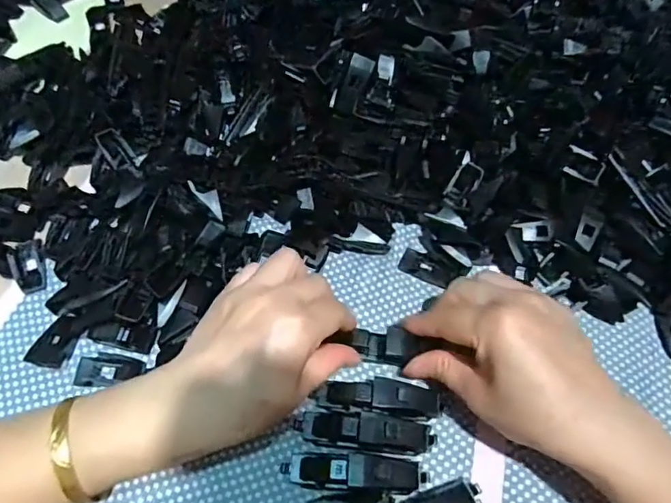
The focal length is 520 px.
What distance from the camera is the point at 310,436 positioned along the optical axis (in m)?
0.306

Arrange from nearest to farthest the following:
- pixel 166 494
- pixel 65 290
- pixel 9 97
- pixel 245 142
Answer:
pixel 166 494 → pixel 65 290 → pixel 245 142 → pixel 9 97

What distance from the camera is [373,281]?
14.15 inches

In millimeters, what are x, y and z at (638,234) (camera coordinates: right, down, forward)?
(213, -12, 362)

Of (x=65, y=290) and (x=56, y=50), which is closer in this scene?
(x=65, y=290)

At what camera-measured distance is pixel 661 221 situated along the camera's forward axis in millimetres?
358

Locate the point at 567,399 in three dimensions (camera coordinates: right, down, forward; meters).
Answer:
(0.109, 0.070, 0.242)

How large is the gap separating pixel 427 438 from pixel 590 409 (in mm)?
97

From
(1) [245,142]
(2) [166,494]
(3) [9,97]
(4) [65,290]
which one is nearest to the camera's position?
(2) [166,494]

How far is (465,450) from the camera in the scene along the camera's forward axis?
1.007ft

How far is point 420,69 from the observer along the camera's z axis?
0.380m

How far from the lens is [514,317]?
257mm

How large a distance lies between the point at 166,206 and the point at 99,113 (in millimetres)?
110

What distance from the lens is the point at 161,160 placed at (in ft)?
1.235

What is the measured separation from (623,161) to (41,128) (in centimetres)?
43.7

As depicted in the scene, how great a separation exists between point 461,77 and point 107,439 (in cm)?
32.9

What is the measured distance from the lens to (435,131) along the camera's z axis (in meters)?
0.361

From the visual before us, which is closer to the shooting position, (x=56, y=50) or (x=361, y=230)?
(x=361, y=230)

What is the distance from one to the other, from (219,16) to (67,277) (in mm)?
245

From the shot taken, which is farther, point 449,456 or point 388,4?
point 388,4

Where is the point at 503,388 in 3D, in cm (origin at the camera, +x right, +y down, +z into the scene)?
(8.2, 6.7, 25.3)

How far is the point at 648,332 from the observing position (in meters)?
0.349

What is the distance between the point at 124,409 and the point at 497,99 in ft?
1.055
